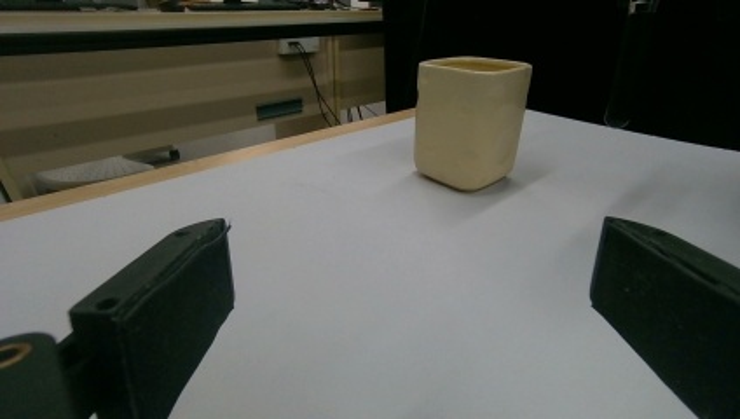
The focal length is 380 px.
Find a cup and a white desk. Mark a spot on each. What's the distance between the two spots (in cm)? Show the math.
Cup: pixel (472, 123), depth ≈ 31.5 cm
White desk: pixel (367, 262), depth ≈ 25.8 cm
Gap in the image plane ≈ 13.9 cm
Depth gap = 31.5 - 25.8 = 5.7 cm
Straight-line distance = sqrt(gap in the image plane^2 + depth gap^2) = sqrt(13.9^2 + 5.7^2) = 15.0 cm
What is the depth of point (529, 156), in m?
0.438
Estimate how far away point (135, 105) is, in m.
1.204
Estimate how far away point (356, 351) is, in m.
0.191
